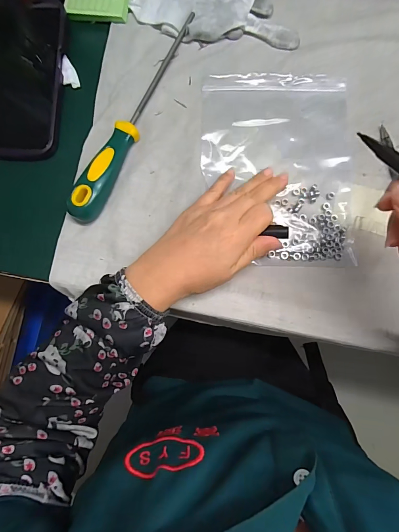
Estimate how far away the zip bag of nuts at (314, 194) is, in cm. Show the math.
Opposite edges: (277, 74), (277, 265)
True size ≈ 19.2 cm
Size in the image = 265 - 74 = 191 px
Focal length ≈ 300 px
Depth = focal length · true size / size in the image = 300 · 19.2 / 191 = 30.2 cm
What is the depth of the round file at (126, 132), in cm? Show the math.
Opposite edges: (192, 11), (83, 224)
True size ≈ 24.1 cm
Size in the image = √((192 - 83)² + (224 - 11)²) = 239 px
Depth = focal length · true size / size in the image = 300 · 24.1 / 239 = 30.3 cm
